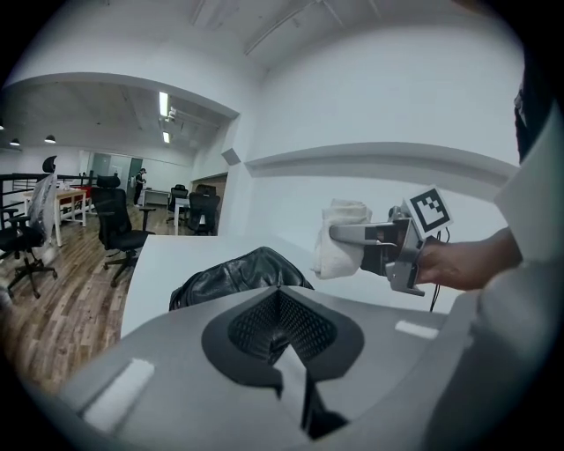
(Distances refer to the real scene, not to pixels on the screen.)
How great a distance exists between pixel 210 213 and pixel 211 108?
162.9cm

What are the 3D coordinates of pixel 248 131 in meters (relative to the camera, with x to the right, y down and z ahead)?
(-0.370, -1.167, 1.495)

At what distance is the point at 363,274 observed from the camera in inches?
27.23

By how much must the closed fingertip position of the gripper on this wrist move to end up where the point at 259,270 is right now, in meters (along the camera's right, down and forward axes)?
(-0.059, 0.081, 0.246)

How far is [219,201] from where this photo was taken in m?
2.447

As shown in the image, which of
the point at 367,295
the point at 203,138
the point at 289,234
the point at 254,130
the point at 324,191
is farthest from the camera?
the point at 203,138

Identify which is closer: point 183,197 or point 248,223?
point 248,223

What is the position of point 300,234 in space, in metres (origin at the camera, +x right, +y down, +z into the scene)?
(0.189, 0.100, 1.078)

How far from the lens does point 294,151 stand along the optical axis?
977 mm

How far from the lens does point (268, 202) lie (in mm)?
1409

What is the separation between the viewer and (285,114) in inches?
42.56

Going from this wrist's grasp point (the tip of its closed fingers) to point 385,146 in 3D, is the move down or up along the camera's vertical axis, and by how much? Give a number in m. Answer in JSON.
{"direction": "up", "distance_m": 0.470}

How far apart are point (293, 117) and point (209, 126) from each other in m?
3.306

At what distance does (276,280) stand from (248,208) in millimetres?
1468

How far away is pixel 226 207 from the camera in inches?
68.11

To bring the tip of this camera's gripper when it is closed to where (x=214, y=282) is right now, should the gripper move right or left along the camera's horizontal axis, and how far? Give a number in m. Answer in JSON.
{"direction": "left", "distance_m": 0.182}

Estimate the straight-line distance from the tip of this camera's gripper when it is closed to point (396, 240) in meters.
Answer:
0.175

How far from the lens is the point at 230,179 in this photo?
173.7 cm

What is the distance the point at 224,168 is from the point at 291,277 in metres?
2.424

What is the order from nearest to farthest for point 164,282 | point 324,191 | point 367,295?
point 164,282, point 367,295, point 324,191

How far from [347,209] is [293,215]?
3.062ft

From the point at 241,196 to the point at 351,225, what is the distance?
62.26 inches

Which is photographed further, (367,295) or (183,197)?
(183,197)

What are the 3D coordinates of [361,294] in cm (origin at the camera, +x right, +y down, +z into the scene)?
(36.7, 31.6, 48.6)

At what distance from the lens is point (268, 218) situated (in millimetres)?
1385

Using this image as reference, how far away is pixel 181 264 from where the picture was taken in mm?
439

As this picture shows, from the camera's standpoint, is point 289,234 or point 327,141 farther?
point 289,234
